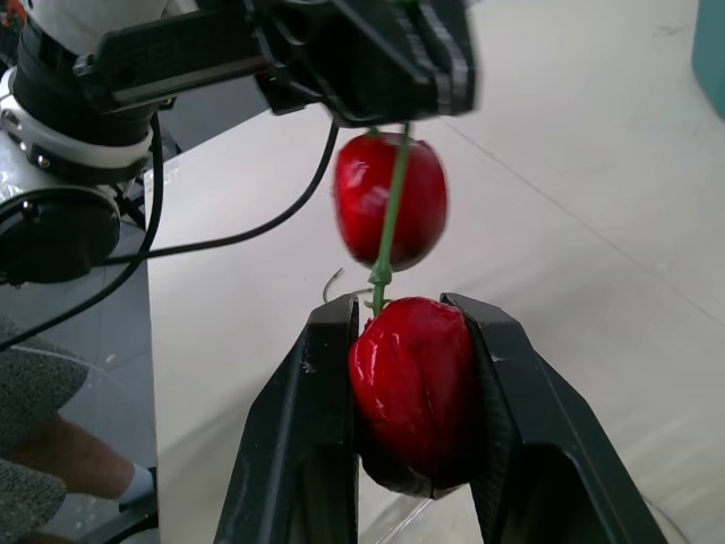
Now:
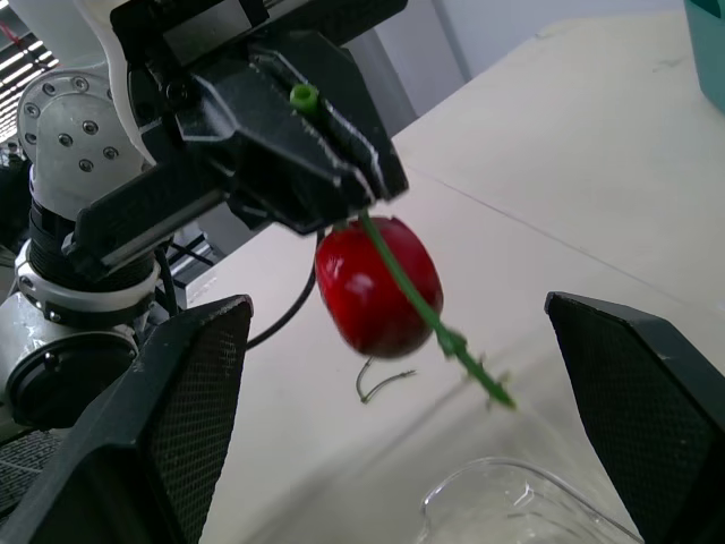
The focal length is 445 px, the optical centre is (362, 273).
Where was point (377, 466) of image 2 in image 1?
hidden
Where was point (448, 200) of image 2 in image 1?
[432, 124]
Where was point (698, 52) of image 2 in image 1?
[702, 23]
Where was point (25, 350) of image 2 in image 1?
[6, 193]
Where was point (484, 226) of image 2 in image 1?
[465, 156]
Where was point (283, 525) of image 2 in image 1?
[240, 404]
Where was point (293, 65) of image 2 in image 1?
out of view
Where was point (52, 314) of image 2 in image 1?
[40, 158]
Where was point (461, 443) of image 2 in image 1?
hidden
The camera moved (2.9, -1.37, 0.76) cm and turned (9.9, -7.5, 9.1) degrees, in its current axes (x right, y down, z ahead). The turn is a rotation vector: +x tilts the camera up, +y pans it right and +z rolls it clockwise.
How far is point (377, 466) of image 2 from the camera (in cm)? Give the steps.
Match in image 1: hidden, so can't triangulate
Estimated depth ≈ 32.4 cm
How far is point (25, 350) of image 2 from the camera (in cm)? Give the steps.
Match in image 1: (6, 193)
Lens distortion: small
Corrected for the turn = (6, 193) rotated by (-9.9, 7.5, -9.1) degrees = (93, 321)
Parallax in x = 93 - 25 = 68 px
Pixels from centre = 93 - 362 = -269 px
Depth = (focal length * move right - pixels from centre * move ahead) / parallax = (445 * 2.9 - (-269) * 0.76) / 68 = (1290.5 - (-204.44)) / 68 = 1494.94 / 68 = 22.0 cm
